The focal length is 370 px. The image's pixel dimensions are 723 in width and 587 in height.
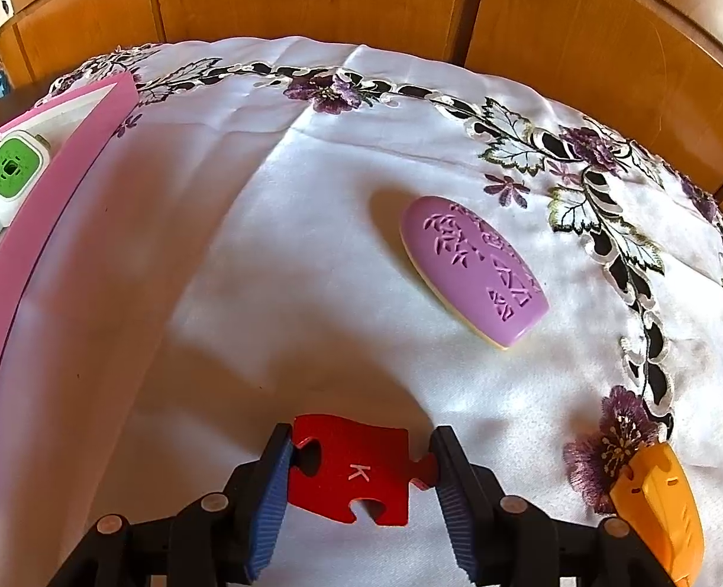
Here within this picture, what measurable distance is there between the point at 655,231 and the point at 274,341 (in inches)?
10.23

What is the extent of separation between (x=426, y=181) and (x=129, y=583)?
0.20 m

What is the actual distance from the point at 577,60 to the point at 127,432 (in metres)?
0.46

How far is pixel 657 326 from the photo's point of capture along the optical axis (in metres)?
0.15

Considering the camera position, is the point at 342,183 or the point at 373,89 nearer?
the point at 342,183

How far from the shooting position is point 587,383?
0.442ft

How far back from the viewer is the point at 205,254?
152mm

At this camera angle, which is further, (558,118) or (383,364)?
(558,118)

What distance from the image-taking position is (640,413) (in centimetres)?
12.8

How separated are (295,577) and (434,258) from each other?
12.4 centimetres

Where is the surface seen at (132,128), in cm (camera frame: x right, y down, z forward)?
(-16.2, -12.4, 20.5)

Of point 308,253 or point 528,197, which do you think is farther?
point 528,197

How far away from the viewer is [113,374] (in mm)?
119

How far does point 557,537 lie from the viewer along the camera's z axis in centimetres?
5.6

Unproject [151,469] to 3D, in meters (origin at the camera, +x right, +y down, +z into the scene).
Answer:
(-0.075, 0.060, 0.103)

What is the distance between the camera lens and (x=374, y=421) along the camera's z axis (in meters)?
0.12

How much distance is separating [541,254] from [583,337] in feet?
0.16

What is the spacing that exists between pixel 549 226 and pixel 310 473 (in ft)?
0.57

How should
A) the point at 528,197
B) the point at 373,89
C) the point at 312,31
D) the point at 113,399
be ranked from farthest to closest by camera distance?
the point at 312,31
the point at 373,89
the point at 528,197
the point at 113,399

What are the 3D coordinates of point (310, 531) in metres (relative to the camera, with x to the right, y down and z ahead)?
(-0.017, 0.076, 0.099)

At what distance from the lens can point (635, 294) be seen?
0.17 meters

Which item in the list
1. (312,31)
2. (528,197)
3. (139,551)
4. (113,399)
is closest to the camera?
(139,551)

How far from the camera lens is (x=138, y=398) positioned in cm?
11.5
